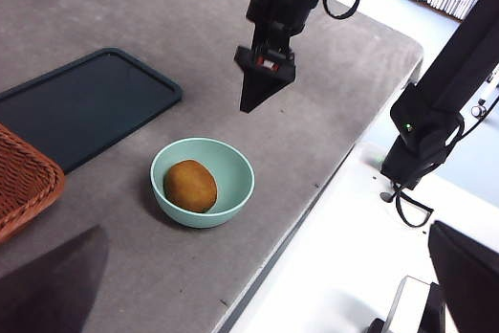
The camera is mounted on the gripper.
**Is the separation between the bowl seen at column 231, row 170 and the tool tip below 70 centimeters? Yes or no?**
yes

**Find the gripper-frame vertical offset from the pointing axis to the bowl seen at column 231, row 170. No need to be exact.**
7 inches down

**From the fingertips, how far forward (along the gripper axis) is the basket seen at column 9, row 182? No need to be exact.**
12 inches

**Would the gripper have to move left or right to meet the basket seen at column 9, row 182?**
left

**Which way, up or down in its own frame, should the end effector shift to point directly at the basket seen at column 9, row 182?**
down

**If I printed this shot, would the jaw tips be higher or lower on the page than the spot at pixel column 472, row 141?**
lower

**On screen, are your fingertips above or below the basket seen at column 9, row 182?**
below

